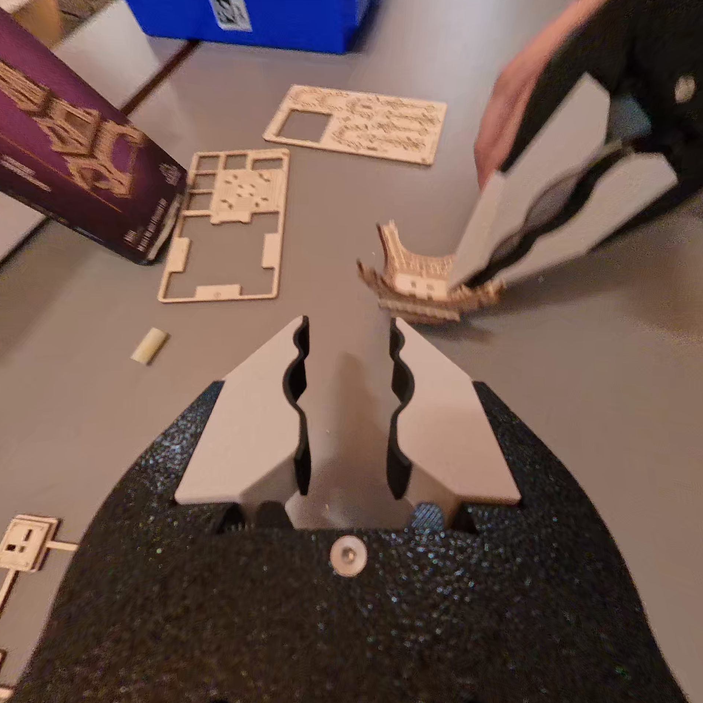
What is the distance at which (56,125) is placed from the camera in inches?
7.44

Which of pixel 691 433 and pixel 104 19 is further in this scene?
pixel 104 19

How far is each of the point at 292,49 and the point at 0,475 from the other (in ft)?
1.602

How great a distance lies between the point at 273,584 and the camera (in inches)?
1.83

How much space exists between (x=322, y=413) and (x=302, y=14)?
0.422 metres

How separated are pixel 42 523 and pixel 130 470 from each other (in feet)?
0.561

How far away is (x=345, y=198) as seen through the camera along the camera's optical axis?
0.261 meters

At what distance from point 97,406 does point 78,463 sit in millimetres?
35

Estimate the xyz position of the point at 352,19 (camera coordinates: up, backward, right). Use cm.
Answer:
(35.0, -31.4, 0.1)

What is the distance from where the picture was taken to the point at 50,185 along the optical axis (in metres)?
0.188

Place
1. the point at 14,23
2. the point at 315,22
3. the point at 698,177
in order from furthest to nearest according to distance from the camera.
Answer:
the point at 315,22
the point at 14,23
the point at 698,177

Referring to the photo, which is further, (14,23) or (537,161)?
(14,23)

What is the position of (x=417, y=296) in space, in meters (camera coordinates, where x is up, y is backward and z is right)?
(0.030, -0.163, 0.036)

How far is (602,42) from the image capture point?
111 millimetres

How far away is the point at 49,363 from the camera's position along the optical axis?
210 millimetres

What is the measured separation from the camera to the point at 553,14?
0.360 m

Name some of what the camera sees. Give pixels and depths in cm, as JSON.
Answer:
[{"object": "wooden model assembly", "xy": [414, 273], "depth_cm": 19.0}, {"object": "blue bin", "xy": [264, 19], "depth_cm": 33.2}, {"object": "small cream block", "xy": [149, 346], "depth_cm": 20.5}, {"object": "grey table", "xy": [572, 419], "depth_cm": 18.3}, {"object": "purple box", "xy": [72, 169], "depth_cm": 19.6}]

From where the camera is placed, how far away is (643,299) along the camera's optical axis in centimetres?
21.2
